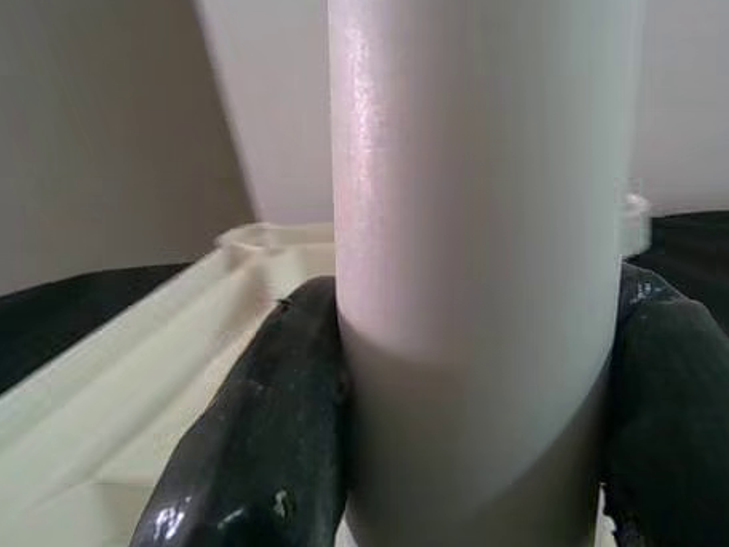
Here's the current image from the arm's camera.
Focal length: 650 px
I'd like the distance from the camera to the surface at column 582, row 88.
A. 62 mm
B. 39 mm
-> A
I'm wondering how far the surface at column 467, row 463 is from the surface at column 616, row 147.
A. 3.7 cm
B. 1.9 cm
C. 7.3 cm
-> A
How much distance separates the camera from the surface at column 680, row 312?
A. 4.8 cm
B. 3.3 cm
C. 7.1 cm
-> C
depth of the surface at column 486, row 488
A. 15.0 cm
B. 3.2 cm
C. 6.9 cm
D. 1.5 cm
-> C
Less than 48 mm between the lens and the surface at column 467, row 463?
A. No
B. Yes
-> A
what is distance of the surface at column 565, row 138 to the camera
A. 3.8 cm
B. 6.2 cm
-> B
